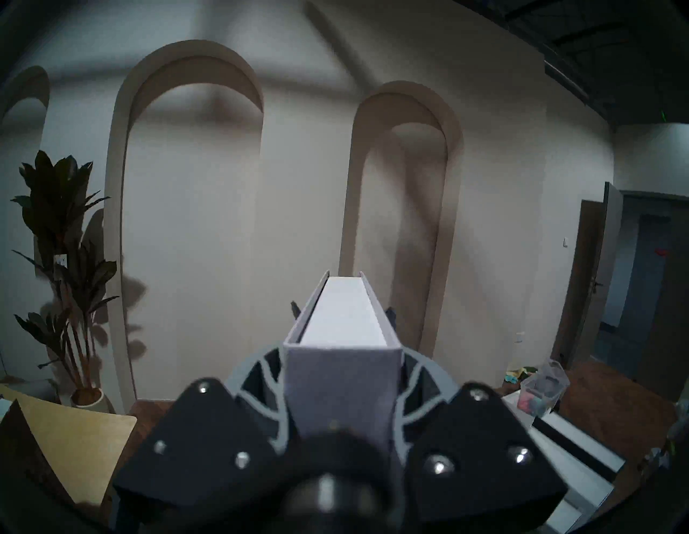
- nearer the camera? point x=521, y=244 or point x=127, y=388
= point x=127, y=388
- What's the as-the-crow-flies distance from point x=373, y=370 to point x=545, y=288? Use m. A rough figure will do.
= 3.1
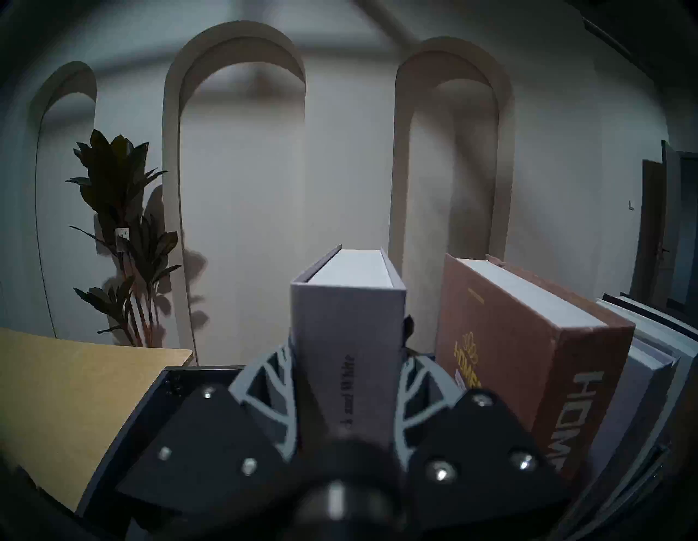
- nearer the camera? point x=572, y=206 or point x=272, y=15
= point x=272, y=15
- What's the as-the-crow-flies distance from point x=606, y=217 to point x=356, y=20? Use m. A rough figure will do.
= 2.5
